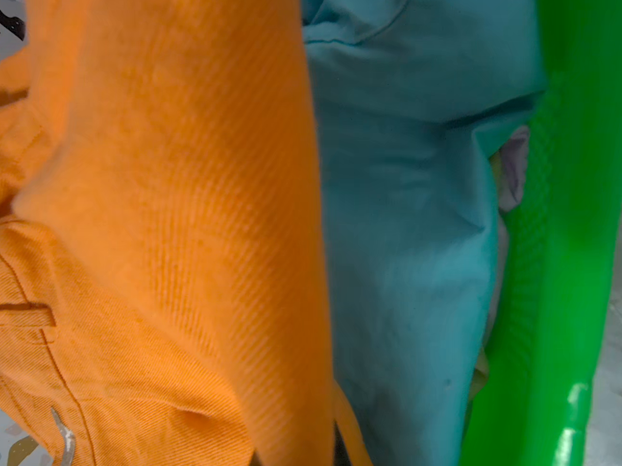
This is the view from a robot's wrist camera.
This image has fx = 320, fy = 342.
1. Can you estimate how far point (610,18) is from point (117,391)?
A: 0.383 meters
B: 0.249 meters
B
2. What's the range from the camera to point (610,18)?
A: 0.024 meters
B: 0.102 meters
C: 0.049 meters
B
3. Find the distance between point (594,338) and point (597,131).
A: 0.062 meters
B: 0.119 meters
A
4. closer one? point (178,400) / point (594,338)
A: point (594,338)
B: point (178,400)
A
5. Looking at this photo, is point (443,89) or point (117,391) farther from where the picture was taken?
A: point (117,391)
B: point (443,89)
A
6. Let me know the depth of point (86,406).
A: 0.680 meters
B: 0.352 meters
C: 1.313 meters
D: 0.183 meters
D
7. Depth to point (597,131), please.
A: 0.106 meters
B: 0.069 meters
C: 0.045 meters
A
